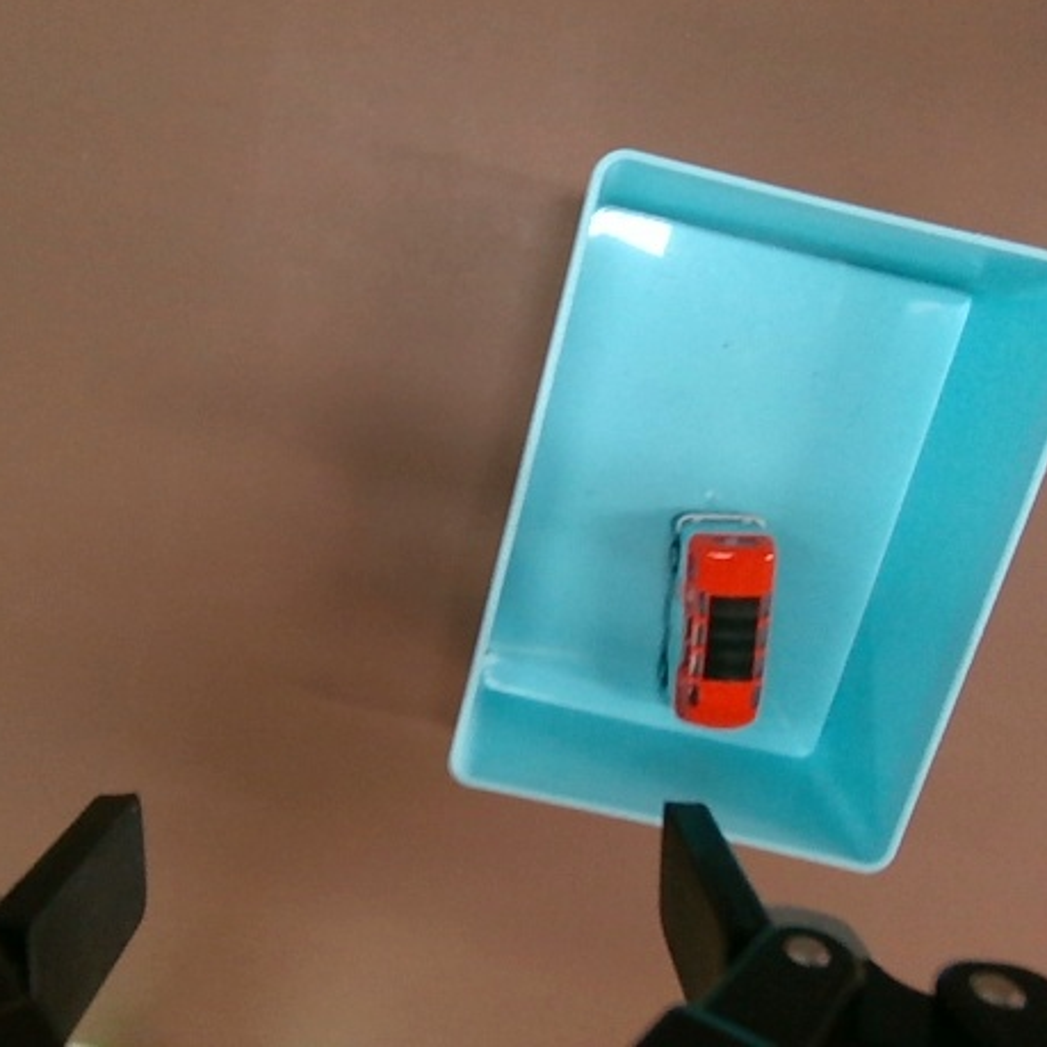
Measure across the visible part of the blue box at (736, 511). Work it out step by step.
True size ≈ 25.5 cm
Edge pixels: (524, 460), (1003, 577)
Size in the image = √((1003 - 524)² + (577 - 460)²) = 493 px
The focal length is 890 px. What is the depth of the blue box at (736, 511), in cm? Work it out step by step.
Distance = focal length · true size / size in the image = 890 · 25.5 / 493 = 46.0 cm
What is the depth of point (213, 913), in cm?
59.8
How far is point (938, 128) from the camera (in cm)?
48.2
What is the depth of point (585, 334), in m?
0.508
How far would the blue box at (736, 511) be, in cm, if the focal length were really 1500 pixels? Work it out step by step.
Distance = focal length · true size / size in the image = 1500 · 25.5 / 493 = 77.6 cm
